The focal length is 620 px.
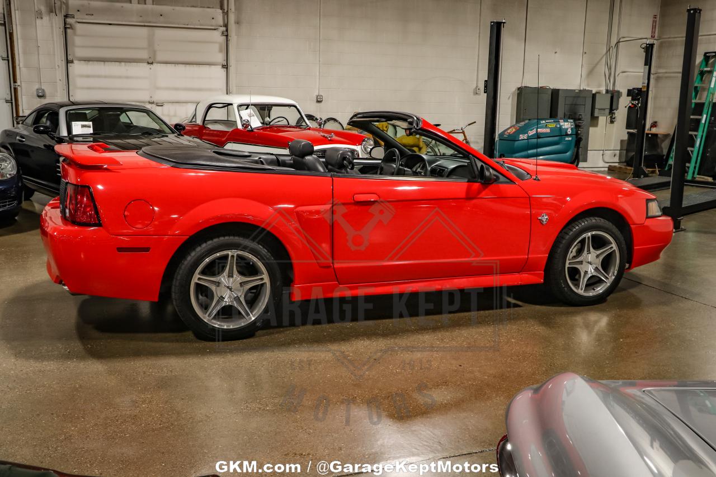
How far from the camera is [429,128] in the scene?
13.0 ft

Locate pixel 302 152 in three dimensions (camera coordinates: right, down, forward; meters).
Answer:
(-0.35, -0.54, 3.95)

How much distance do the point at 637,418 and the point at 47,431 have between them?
237cm

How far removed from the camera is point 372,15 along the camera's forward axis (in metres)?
13.1

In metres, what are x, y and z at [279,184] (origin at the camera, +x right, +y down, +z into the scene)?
(-0.46, -0.31, 3.61)

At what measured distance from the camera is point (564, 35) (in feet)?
47.5

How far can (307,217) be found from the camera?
3.62m

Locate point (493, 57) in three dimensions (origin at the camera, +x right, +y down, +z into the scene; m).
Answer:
(1.87, -2.49, 8.59)

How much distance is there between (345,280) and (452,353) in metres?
0.76

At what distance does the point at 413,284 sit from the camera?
3891 millimetres

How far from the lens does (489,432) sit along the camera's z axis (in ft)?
8.92

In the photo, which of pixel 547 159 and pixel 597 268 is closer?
pixel 597 268

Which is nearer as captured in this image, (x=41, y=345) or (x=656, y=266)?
(x=41, y=345)

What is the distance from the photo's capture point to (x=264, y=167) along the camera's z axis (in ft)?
12.1

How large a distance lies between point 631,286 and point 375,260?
234cm

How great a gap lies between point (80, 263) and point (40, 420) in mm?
913

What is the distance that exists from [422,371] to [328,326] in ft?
2.80

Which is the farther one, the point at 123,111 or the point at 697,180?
the point at 697,180

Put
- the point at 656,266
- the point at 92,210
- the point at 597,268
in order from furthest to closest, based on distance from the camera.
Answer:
1. the point at 656,266
2. the point at 597,268
3. the point at 92,210

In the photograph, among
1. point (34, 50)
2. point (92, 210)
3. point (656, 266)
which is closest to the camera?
point (92, 210)

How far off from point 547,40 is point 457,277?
12027mm

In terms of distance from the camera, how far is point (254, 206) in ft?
11.6

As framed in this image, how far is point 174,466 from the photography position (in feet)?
7.93
